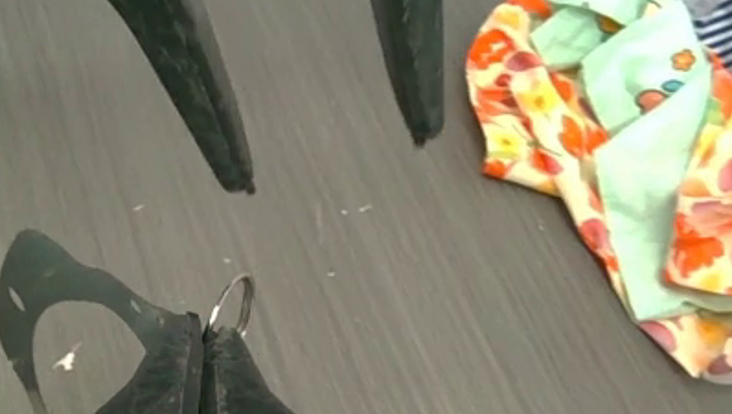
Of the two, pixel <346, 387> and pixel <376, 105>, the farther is pixel <376, 105>.
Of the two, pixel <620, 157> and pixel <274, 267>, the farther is pixel <620, 157>.
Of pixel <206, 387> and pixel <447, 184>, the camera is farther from pixel <447, 184>.
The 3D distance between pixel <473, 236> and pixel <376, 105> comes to 5.3 in.
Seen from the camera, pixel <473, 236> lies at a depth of 24.3 in.
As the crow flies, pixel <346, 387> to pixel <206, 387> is 16.1 in.
